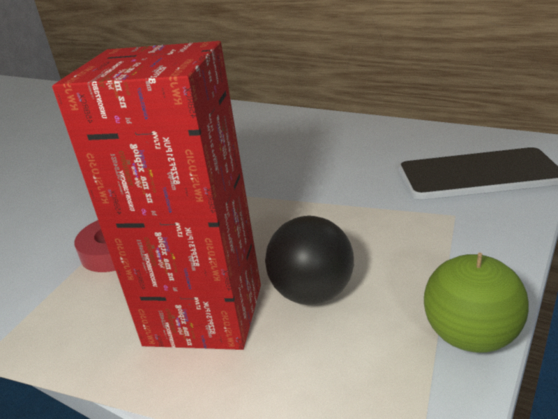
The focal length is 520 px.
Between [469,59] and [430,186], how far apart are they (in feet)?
1.103

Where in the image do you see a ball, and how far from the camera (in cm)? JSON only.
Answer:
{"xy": [309, 260], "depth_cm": 35.8}

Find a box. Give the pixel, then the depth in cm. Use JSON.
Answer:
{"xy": [167, 189], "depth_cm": 30.2}

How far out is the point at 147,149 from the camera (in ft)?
0.951

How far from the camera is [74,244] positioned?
474 mm

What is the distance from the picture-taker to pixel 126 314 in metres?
0.412

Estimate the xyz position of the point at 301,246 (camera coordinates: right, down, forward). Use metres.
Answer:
(0.016, 0.026, 0.361)

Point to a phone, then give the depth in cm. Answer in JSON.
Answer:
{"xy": [478, 173], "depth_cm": 52.4}

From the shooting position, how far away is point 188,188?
30.0cm

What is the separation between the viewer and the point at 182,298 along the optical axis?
0.348 metres

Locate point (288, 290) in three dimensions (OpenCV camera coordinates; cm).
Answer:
(0.7, 5.7, 37.0)

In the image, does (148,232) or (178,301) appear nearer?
(148,232)

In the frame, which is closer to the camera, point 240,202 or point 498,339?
point 498,339

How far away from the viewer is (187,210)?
1.012 feet

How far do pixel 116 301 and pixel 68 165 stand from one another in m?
0.312

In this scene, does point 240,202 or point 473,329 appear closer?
point 473,329

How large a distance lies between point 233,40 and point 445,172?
1.832 ft

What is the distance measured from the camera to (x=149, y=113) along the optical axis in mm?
278

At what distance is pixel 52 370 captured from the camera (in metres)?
0.370

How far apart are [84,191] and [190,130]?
371mm
